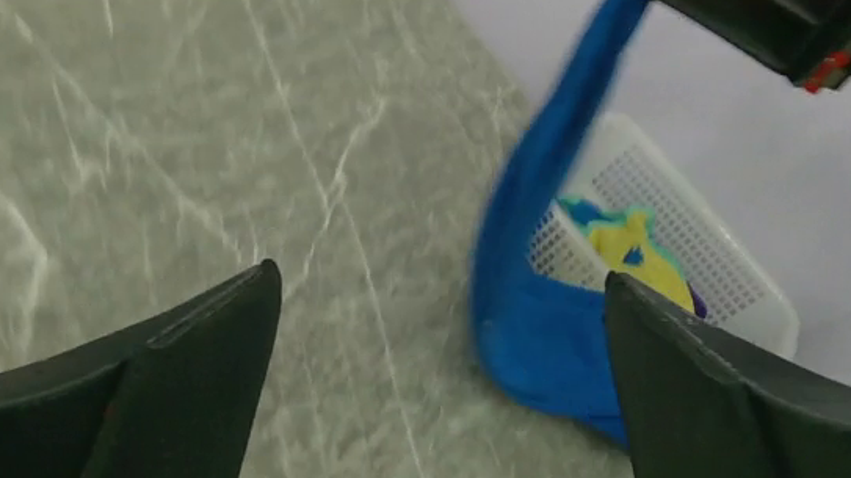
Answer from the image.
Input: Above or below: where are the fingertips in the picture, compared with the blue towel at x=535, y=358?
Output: above
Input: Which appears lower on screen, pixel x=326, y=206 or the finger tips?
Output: the finger tips
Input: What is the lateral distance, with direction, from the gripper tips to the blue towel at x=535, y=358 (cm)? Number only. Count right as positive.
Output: 6.8
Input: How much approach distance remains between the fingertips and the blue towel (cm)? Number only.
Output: 17.1
